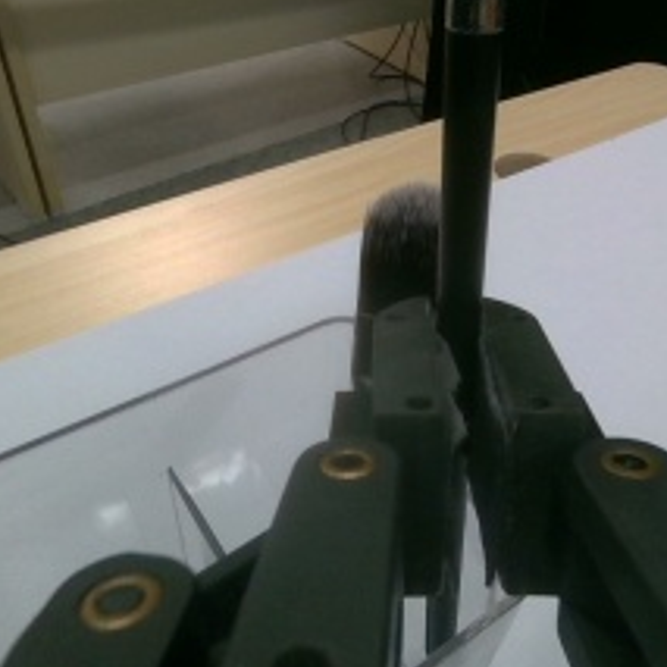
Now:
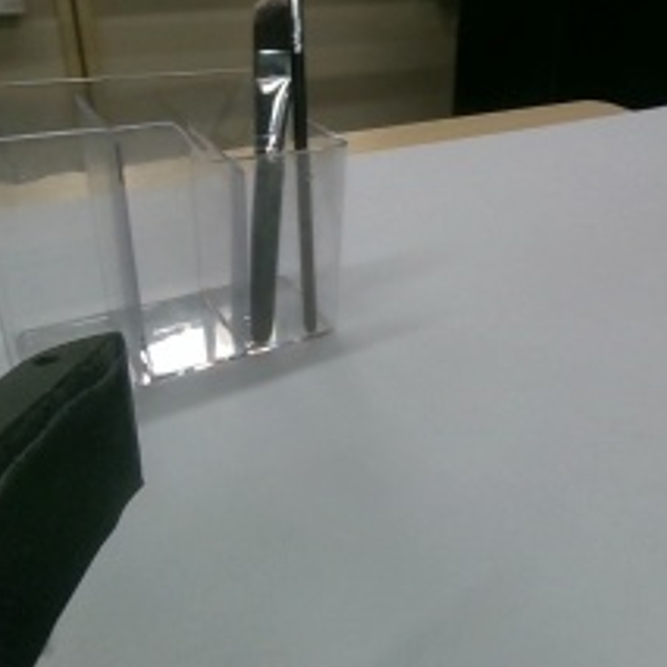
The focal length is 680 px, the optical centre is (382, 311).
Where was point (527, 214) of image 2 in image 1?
[656, 342]
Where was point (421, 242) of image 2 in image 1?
hidden
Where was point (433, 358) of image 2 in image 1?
out of view
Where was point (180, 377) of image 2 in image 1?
out of view
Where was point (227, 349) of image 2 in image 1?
out of view
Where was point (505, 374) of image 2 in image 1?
out of view
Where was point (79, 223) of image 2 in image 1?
out of view
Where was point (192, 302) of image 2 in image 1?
out of view
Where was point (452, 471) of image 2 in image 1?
out of view
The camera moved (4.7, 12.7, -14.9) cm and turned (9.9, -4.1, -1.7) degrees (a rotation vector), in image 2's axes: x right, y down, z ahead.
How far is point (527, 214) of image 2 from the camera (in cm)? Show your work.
Match in image 1: (656, 342)
Lens distortion: small
Corrected for the turn = (656, 342) rotated by (-9.9, 4.1, 1.7) degrees = (719, 474)
Parallax in y = 474 - 214 = 260 px
Pixels from centre = 474 - 311 = 163 px
Depth = (focal length * move down - pixels from centre * move ahead) / parallax = (680 * 12.7 - 163 * (-14.9)) / 260 = (8636 - (-2428.7)) / 260 = 11064.7 / 260 = 42.6 cm
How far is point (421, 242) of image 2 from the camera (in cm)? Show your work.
Match in image 1: hidden, so can't triangulate
Estimated depth ~ 37.9 cm
